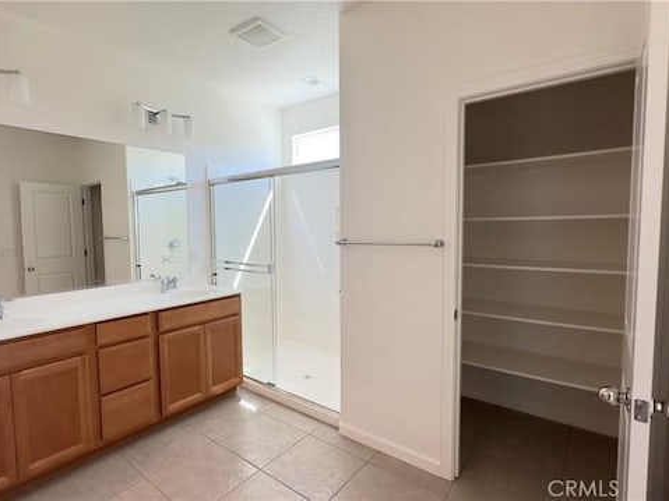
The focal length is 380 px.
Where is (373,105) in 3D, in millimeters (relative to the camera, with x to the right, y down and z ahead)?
(219, -846, 2233)

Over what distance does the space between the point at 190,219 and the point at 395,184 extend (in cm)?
192

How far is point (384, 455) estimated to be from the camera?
2318mm

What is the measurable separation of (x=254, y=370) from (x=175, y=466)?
1.36 metres

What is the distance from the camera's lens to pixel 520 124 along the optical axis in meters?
2.77

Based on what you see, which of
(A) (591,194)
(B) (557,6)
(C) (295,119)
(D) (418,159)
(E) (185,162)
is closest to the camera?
(B) (557,6)

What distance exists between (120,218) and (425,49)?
234 cm

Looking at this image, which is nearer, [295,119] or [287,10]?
[287,10]

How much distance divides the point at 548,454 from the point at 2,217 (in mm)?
3585

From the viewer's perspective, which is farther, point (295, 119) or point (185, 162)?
point (295, 119)

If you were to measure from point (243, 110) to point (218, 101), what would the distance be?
32 cm

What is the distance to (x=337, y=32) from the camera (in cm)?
251

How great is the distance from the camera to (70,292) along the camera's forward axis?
2433 mm

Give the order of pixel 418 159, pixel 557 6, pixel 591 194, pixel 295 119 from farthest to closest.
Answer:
pixel 295 119
pixel 591 194
pixel 418 159
pixel 557 6

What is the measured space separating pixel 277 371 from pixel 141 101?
2542mm

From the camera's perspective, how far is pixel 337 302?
3818 mm

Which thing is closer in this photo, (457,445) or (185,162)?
(457,445)

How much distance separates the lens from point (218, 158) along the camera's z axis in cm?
342

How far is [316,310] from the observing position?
3989mm

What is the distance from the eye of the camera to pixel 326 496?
1957 mm

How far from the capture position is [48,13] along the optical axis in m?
2.11

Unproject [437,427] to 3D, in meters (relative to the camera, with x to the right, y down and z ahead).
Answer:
(0.56, 0.97, 2.13)

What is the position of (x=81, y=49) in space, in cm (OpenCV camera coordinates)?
(-171, -136, 243)
